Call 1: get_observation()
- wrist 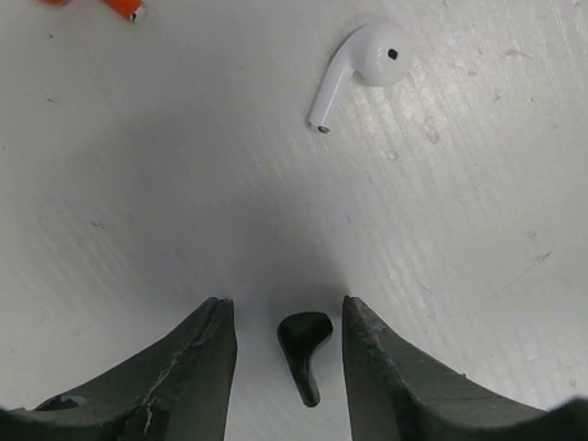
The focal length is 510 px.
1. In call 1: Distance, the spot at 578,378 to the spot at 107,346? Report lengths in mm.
149 mm
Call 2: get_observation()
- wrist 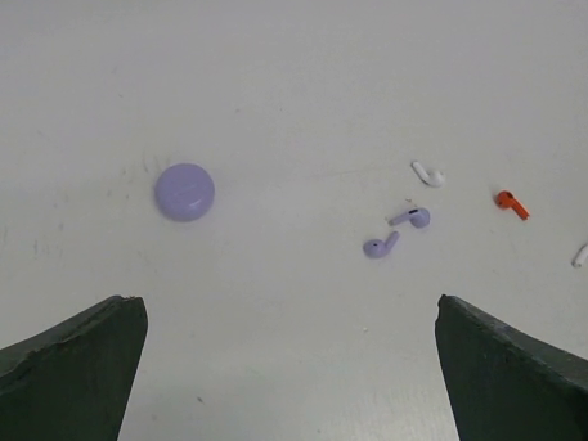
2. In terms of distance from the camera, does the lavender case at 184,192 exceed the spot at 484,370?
Yes
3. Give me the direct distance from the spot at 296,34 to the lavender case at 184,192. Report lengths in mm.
211 mm
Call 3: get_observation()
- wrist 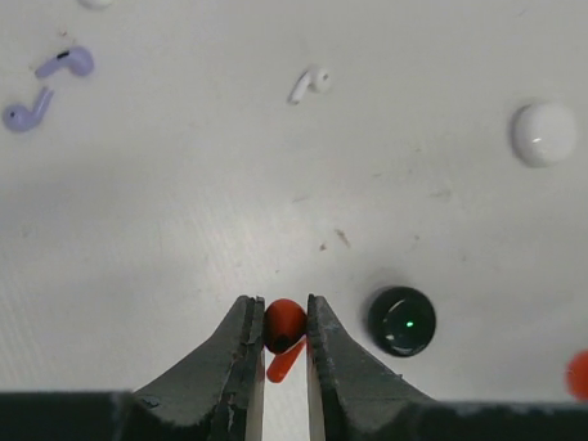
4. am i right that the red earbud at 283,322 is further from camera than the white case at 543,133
No
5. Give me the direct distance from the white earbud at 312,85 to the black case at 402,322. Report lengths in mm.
171 mm
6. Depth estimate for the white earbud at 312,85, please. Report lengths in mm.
347 mm
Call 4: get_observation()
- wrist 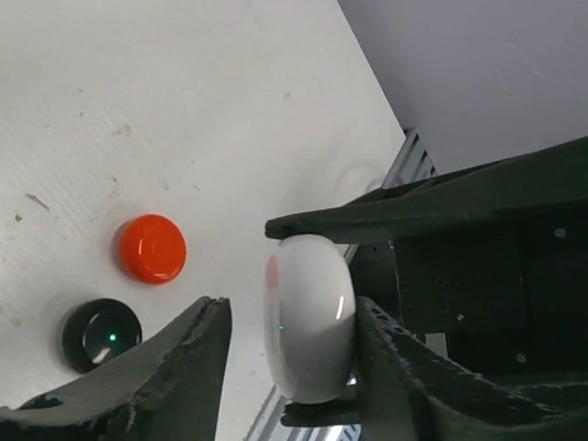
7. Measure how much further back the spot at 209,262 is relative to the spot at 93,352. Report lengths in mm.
109 mm
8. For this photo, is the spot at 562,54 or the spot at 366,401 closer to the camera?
The spot at 366,401
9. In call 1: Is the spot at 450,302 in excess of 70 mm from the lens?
Yes
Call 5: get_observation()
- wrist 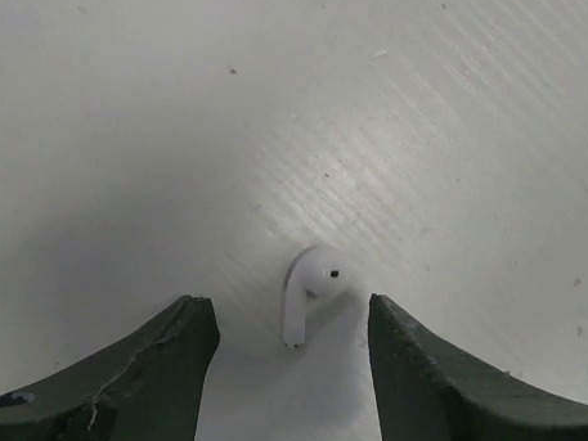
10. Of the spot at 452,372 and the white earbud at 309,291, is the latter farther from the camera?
Yes
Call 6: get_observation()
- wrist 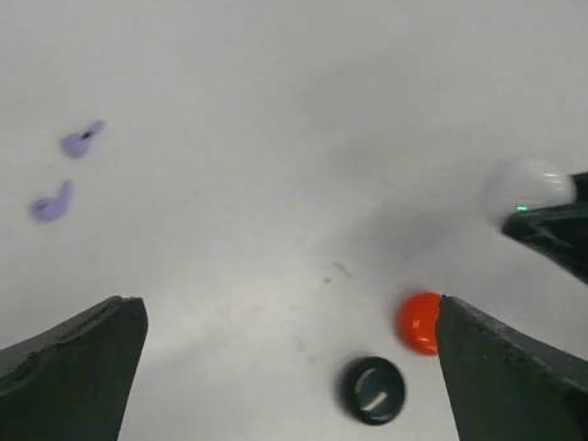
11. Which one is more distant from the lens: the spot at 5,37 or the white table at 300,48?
The white table at 300,48
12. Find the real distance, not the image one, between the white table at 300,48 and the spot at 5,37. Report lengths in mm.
219 mm
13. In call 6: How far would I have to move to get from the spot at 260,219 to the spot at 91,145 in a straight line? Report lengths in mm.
129 mm
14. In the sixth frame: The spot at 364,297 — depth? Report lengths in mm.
390 mm
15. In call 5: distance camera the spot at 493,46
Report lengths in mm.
163 mm
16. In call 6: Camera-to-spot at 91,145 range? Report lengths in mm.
348 mm
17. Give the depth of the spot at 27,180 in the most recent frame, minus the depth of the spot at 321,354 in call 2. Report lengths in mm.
-51 mm
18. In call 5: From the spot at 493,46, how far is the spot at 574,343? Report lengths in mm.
101 mm
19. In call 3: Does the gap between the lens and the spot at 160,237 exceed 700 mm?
No
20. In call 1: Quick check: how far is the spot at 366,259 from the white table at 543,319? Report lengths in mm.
59 mm
